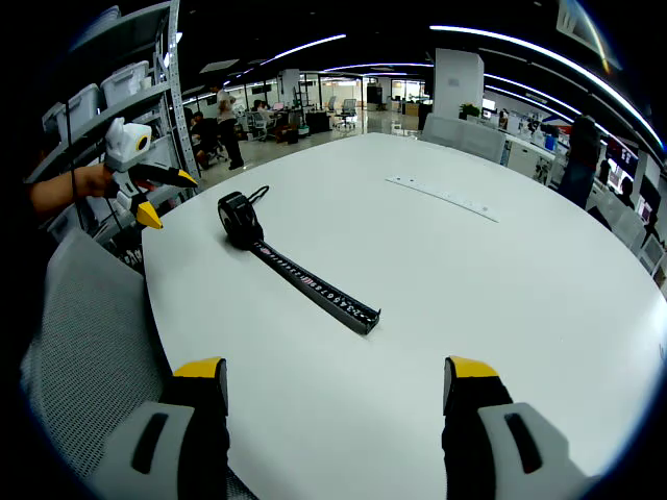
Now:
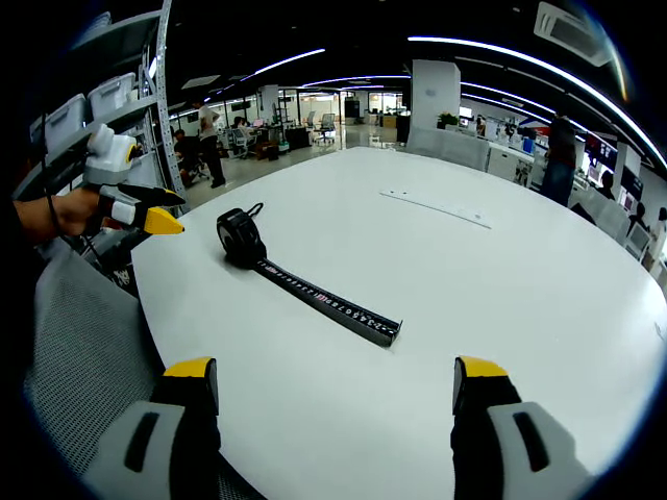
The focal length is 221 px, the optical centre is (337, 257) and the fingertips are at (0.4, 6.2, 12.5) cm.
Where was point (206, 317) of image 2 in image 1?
[202, 295]
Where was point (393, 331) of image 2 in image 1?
[371, 319]
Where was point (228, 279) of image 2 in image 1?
[226, 259]
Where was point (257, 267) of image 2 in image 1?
[254, 248]
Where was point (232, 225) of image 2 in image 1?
[231, 207]
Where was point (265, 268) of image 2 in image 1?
[260, 249]
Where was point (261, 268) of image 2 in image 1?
[256, 249]
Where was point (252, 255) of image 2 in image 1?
[249, 237]
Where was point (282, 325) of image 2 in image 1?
[272, 308]
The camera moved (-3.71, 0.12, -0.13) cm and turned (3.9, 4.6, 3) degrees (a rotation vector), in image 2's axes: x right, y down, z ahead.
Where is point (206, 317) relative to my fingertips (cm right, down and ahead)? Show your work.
In image 1: (202, 295)
Lens distortion: too large to triangulate
Depth ~ 25.8 cm
Right of the camera ~ -18.0 cm
Down from the camera ~ 8.2 cm
Offset = (right, down, depth) - fingertips = (-18.0, 8.2, 25.8) - (0.4, 6.2, 12.5) = (-18.4, 2.0, 13.3) cm
Between the fingers? no
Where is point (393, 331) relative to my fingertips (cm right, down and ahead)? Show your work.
In image 1: (371, 319)
Lens distortion: small
Without the rotation = (371, 319) rotated by (-3.9, -4.6, -3) degrees = (357, 333)
Disparity in x = 357 - 393 = -36 px
Pixels from centre = 357 - 337 = 20 px
Depth = (focal length * move right - pixels from centre * move ahead) / disparity = (221 * (-3.71) - 20 * (-0.13)) / (-36) = (-819.91 - (-2.6)) / (-36) = -817.31 / (-36) = 22.7 cm
Right of the camera ~ 6.1 cm
Down from the camera ~ 8.0 cm
Offset = (right, down, depth) - fingertips = (6.1, 8.0, 22.7) - (0.4, 6.2, 12.5) = (5.7, 1.8, 10.2) cm
Between the fingers? no
